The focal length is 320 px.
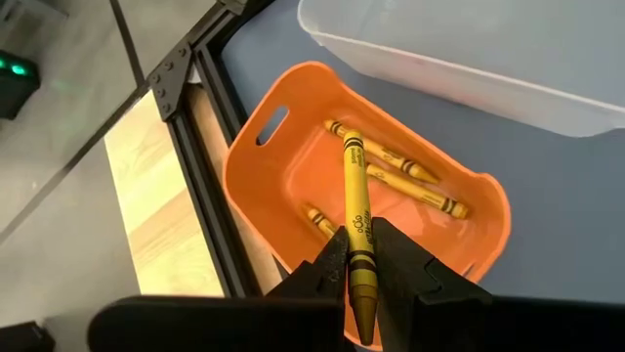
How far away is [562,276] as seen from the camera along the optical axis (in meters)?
0.170

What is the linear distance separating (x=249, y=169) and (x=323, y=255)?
0.521 ft

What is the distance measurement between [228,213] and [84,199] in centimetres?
218.1

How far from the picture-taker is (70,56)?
91.64 inches

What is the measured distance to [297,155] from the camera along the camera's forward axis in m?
0.248

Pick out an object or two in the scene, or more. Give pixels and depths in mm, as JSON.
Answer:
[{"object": "yellow crayon", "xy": [355, 220], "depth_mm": 100}]

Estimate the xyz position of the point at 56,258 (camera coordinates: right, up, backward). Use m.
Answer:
(-1.662, -0.508, -2.005)

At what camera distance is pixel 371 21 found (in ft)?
0.799

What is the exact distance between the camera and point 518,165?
187 mm

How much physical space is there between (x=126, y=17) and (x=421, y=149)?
8.191ft

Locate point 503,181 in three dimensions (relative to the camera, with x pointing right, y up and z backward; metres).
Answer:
(0.113, -0.001, -0.189)

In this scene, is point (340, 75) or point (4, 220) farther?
point (4, 220)

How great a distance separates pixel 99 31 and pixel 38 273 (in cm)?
168.8

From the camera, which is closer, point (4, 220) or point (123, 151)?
point (123, 151)

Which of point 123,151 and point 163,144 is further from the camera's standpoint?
point 123,151

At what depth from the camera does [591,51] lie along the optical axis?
178 millimetres

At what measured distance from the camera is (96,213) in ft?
6.153

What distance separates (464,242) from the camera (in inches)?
7.53
